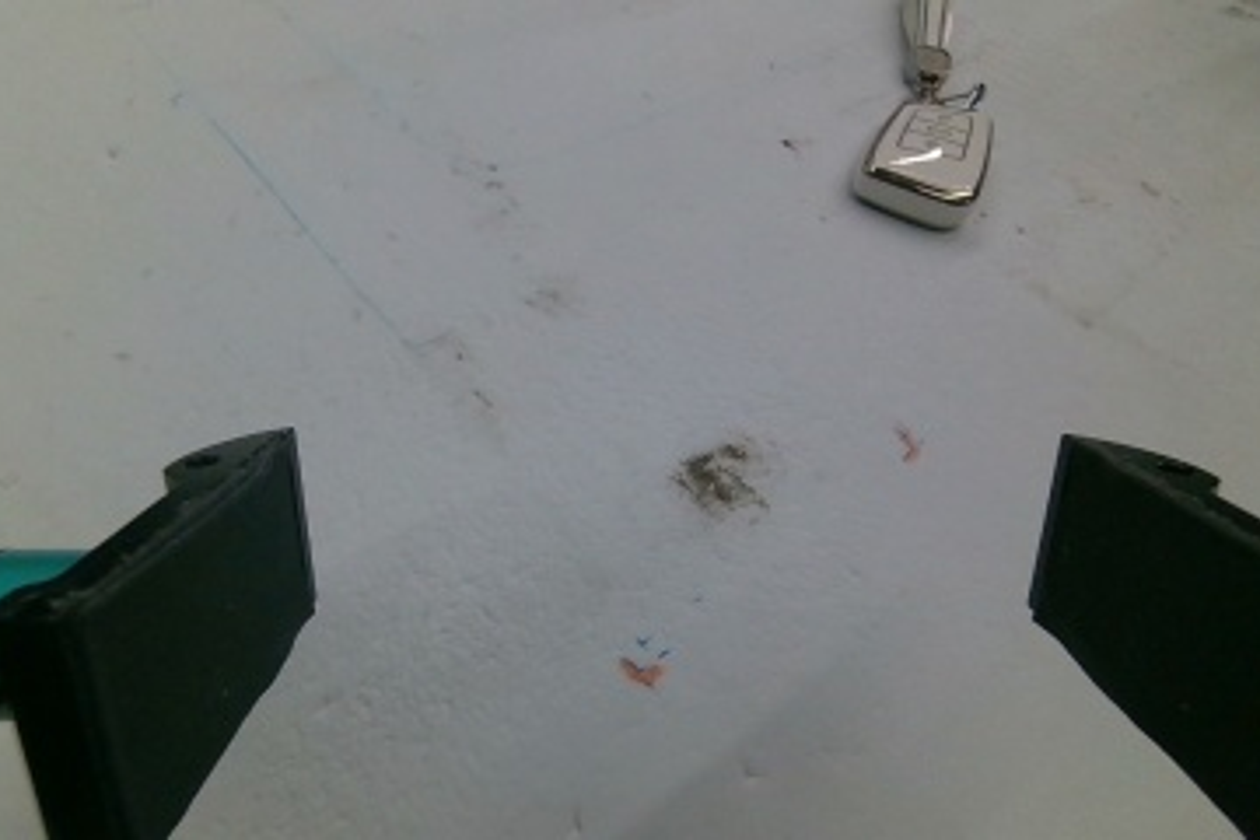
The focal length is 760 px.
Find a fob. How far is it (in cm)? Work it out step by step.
Position in the image: (922, 173)
Edge pixels: (878, 142), (983, 180)
Apparent span = sqrt((983 - 878)^2 + (180 - 142)^2) = 112 px
Physical span: about 3.8 cm
Depth = focal length * physical span / apparent span = 760 * 3.8 / 112 = 25.8 cm
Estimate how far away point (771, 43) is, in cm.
33.9
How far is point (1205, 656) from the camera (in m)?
0.074
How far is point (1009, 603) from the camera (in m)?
0.180
